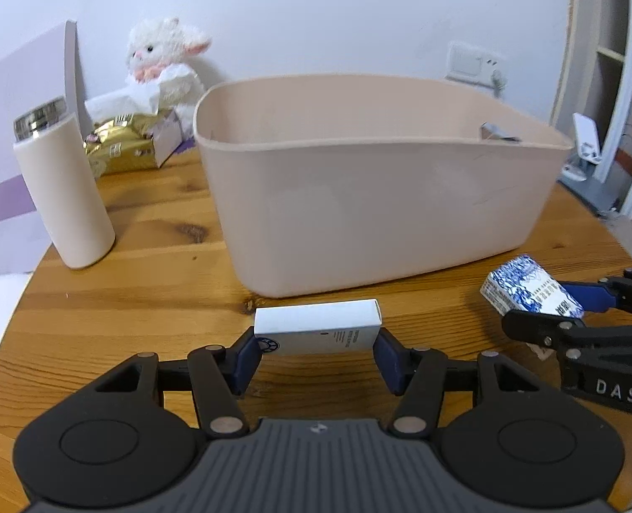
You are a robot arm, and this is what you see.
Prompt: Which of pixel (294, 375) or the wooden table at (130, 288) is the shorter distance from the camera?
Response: Pixel (294, 375).

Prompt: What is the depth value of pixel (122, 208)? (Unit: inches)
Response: Roughly 12.3 in.

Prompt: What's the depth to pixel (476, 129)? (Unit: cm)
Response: Roughly 30.9 cm.

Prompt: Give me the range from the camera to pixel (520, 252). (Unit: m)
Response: Roughly 0.262 m.

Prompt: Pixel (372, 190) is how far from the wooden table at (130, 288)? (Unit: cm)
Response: Roughly 20.2 cm.

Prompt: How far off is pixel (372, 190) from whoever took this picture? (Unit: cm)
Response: Roughly 15.5 cm.

